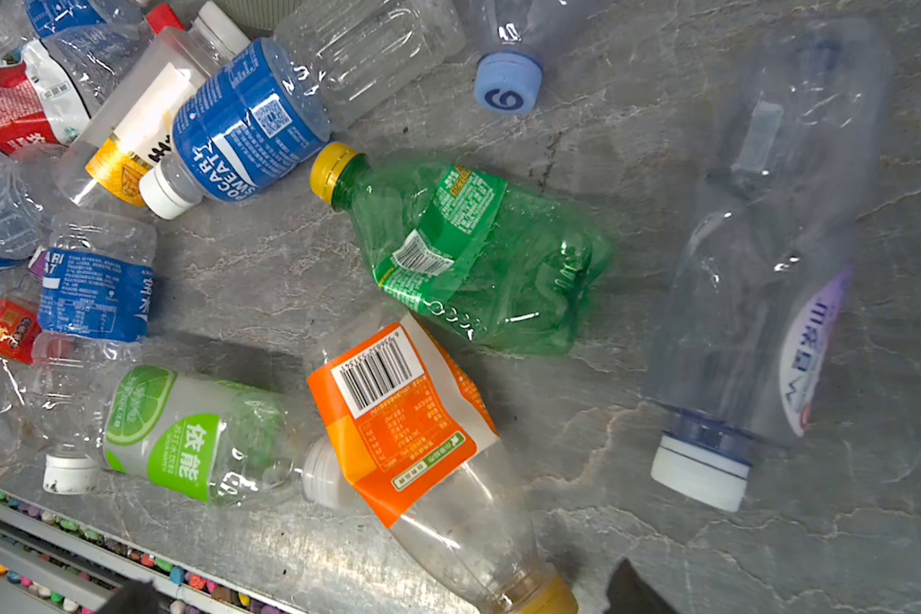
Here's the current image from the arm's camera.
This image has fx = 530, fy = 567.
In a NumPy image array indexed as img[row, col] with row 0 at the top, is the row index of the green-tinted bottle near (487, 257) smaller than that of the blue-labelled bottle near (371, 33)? no
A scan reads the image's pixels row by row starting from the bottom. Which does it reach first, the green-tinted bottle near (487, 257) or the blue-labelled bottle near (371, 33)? the green-tinted bottle
